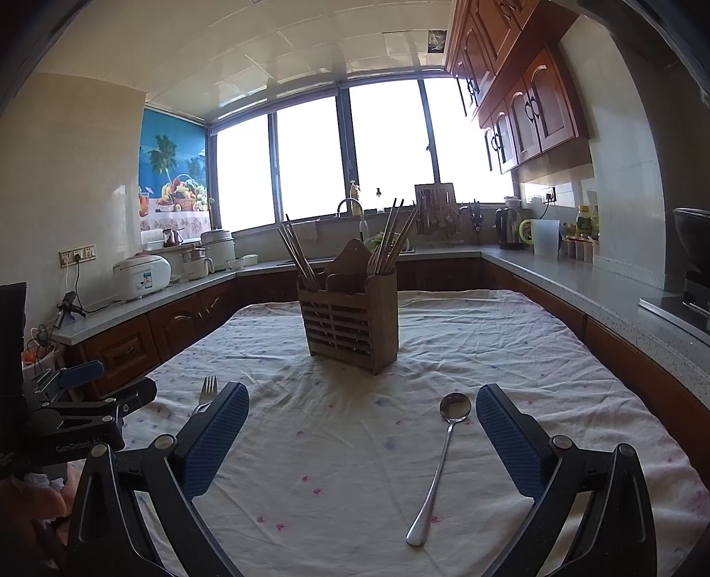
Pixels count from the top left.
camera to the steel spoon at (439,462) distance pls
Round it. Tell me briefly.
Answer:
Around 21 centimetres.
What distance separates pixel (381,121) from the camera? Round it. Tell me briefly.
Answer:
The camera is 184 centimetres from pixel (381,121).
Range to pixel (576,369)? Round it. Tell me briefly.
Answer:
Approximately 28 centimetres.
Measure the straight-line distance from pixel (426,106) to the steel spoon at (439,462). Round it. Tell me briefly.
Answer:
Around 234 centimetres, point to point.
